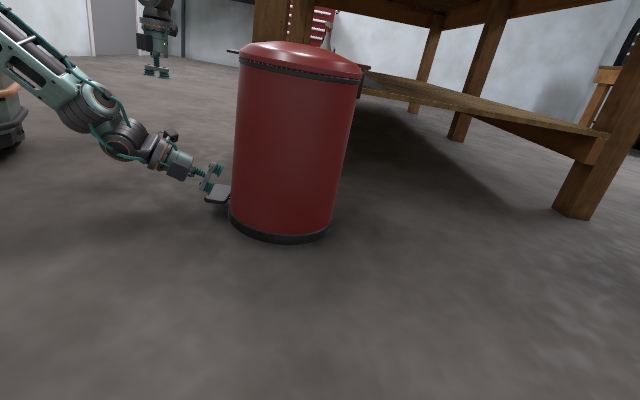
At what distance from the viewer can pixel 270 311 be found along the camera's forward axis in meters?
0.517

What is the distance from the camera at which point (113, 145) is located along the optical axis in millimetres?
611

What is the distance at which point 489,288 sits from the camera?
0.683 m

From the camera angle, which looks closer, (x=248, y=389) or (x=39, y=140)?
(x=248, y=389)

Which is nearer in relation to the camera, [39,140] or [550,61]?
[39,140]

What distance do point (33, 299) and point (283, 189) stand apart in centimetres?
41.0

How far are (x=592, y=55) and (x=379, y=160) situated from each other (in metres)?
5.070

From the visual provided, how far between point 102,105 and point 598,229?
1.472 metres

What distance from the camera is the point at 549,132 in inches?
49.97

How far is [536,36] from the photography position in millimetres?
4477

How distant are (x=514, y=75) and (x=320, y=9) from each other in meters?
2.912

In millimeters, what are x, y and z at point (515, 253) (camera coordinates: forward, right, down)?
(851, 507, 139)

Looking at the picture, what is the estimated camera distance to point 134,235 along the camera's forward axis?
2.085 feet

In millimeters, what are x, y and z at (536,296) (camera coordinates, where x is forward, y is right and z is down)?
(686, 453, 202)

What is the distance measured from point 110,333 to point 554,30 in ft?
19.182

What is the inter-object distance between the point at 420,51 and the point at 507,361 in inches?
188.46

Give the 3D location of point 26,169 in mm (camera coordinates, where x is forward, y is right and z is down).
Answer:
(803, -718, -75)

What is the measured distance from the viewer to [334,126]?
2.041 feet

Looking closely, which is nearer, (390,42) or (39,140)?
(39,140)

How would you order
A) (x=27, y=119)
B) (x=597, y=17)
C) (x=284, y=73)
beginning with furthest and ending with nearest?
1. (x=597, y=17)
2. (x=27, y=119)
3. (x=284, y=73)

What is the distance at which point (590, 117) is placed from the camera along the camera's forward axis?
12.365ft

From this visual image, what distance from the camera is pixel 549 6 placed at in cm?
157.9

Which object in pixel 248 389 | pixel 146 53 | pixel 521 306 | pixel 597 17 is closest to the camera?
pixel 248 389
